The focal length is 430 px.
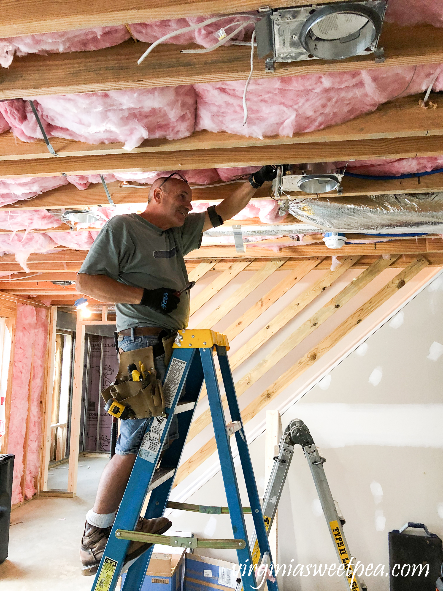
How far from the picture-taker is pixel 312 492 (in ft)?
10.4

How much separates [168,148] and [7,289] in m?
3.85

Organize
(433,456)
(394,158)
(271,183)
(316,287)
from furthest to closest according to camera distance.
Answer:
(316,287) → (433,456) → (271,183) → (394,158)

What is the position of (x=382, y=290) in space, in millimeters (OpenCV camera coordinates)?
(1386, -47, 3652)

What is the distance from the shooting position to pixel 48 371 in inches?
225

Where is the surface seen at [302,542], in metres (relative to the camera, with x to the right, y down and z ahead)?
(0.60, 1.83, 3.16)

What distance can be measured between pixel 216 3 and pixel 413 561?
3.41 metres

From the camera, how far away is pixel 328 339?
3592 mm

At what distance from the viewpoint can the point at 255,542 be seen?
2199 millimetres

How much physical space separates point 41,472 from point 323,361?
413cm

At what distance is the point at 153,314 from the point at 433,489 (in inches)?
104

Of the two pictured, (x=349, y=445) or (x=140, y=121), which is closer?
(x=140, y=121)

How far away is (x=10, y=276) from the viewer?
4.45 m

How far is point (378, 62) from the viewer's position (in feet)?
3.79

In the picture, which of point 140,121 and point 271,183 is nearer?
point 140,121

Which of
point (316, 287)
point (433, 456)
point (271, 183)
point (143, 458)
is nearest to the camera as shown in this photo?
point (143, 458)

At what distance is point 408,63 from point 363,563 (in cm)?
322

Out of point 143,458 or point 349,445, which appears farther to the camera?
point 349,445

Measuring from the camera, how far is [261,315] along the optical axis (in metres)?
3.94

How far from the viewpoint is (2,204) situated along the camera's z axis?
2301 millimetres

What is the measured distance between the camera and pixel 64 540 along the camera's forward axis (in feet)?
13.7

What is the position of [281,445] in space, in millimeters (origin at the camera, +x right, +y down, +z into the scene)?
(365, 910, 2584)

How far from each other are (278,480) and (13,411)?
379 cm
